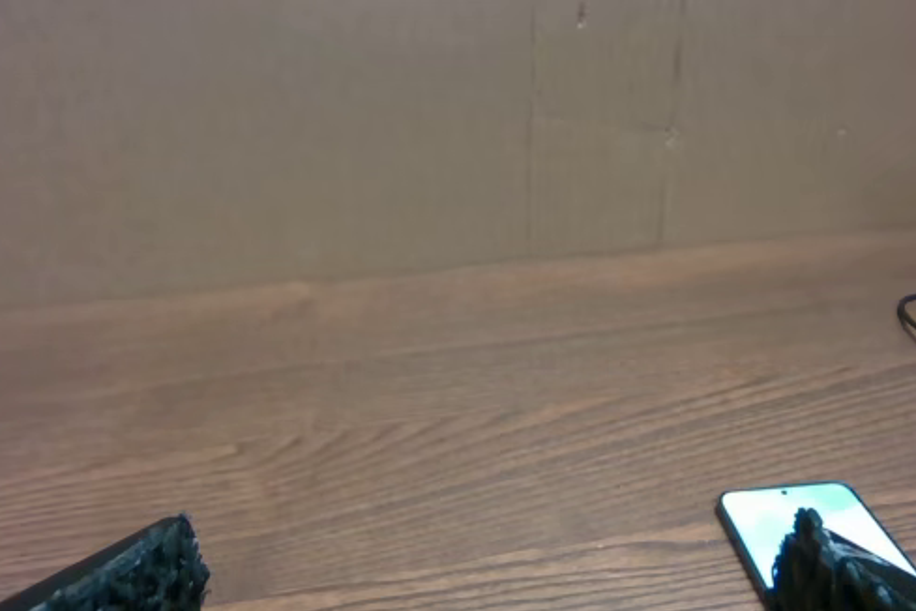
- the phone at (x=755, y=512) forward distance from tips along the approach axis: 174 millimeters
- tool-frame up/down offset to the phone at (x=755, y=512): down 149 millimeters
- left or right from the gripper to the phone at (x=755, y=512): right
